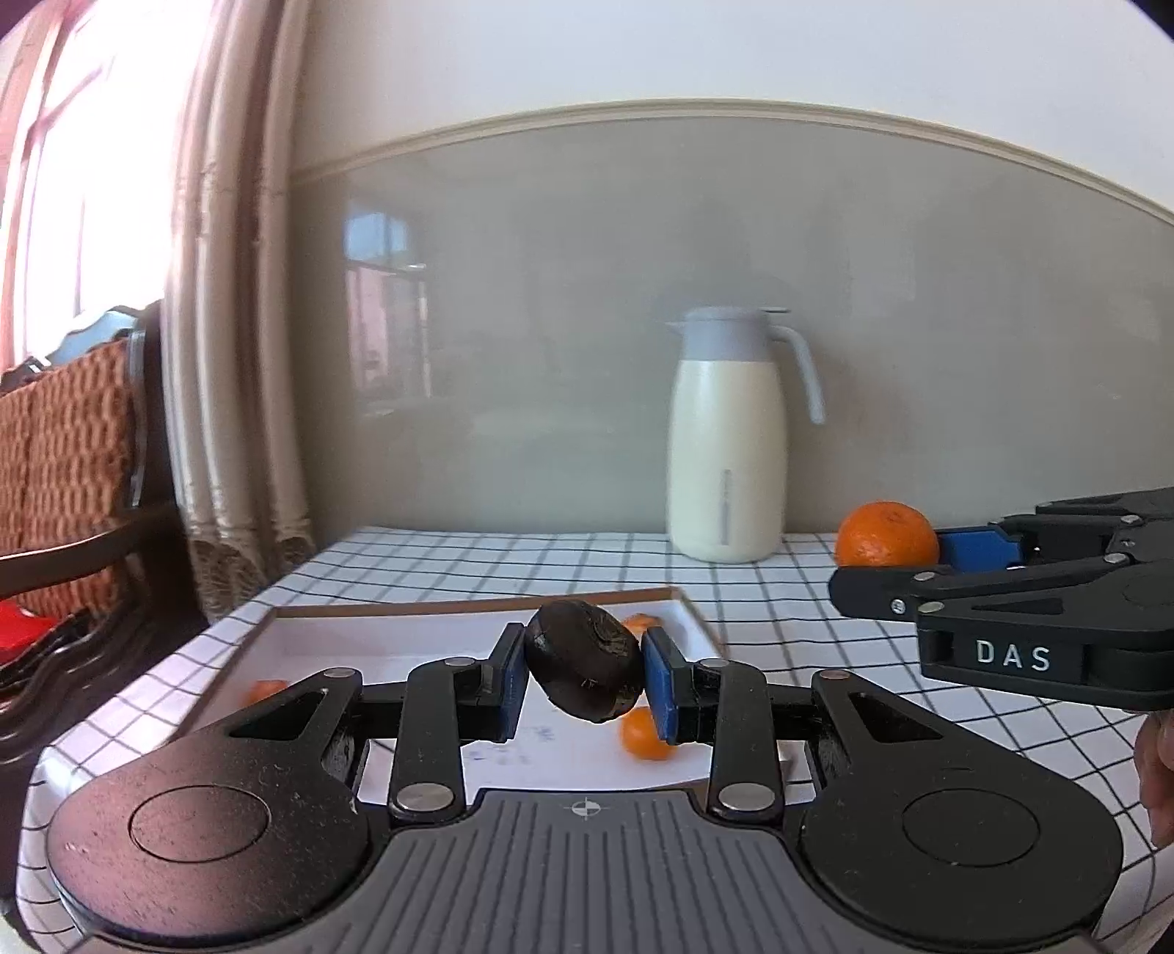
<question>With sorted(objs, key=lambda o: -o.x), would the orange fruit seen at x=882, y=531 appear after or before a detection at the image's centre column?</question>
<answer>Before</answer>
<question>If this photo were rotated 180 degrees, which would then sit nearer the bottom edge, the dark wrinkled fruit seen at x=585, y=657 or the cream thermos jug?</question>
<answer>The cream thermos jug</answer>
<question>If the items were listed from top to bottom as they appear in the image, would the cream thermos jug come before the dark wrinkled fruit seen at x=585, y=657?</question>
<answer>Yes</answer>
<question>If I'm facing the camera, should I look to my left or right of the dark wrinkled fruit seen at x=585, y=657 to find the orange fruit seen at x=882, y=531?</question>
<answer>Left</answer>
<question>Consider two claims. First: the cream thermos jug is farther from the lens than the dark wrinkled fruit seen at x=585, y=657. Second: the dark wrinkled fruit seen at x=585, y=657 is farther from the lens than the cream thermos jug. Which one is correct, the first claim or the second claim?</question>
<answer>The first claim</answer>
